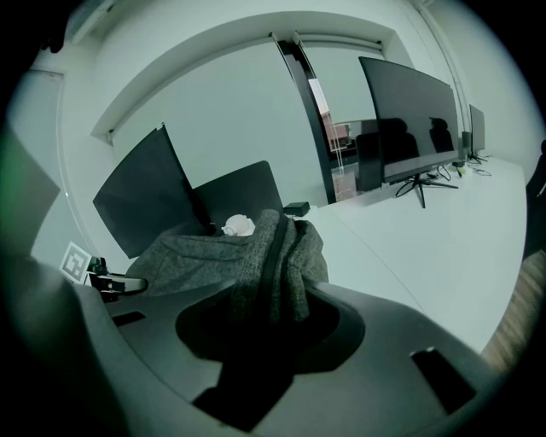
1. Estimate the distance from the camera to the point at (322, 106). Report lengths in millimeters. Answer in JSON.
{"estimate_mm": 563}
2. Is the distance from the camera to the point at (345, 217) smaller than the distance from the camera to the point at (216, 154)? Answer in JSON.
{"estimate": true}
3. Which has the larger depth value, the point at (302, 118) or the point at (368, 259)? Answer in JSON.
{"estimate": "point at (302, 118)"}
4. Depth estimate for the point at (233, 227), please. Report lengths in millimeters. Answer in JSON.
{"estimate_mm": 327}
